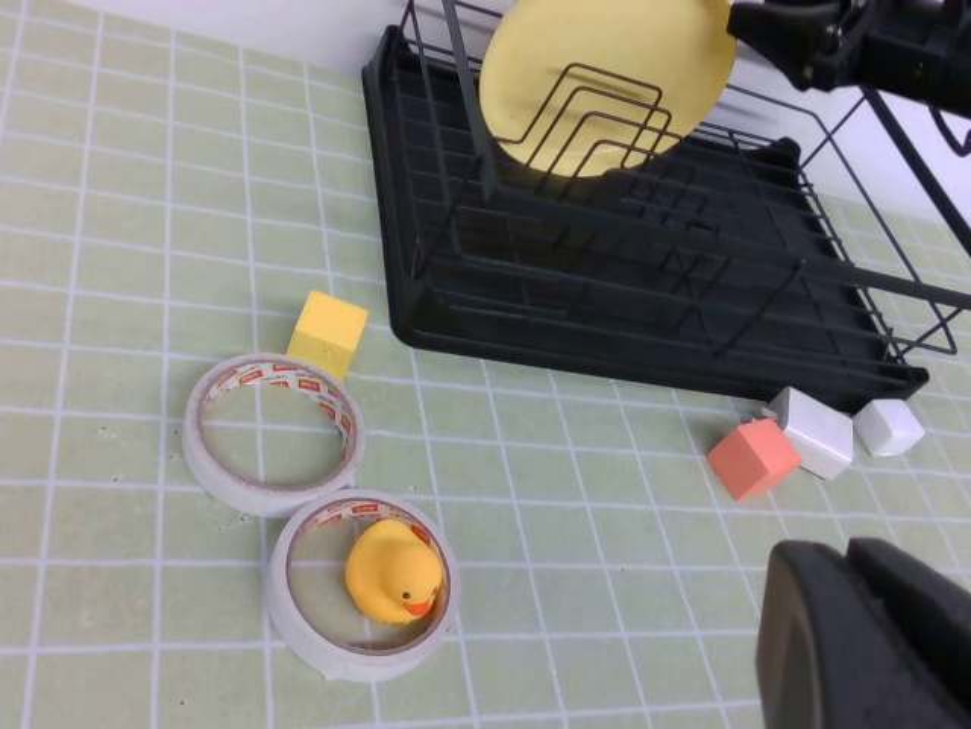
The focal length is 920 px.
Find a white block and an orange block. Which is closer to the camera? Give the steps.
White block: at (888, 429), depth: about 66.1 cm
Orange block: at (756, 456), depth: about 57.5 cm
Compare the depths: 57.5 < 66.1
Closer: orange block
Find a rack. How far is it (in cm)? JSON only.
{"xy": [695, 269], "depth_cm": 72.7}
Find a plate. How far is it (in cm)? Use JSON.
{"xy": [592, 52], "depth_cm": 68.8}
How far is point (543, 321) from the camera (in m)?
0.580
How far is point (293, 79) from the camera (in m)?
0.698
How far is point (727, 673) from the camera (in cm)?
50.9
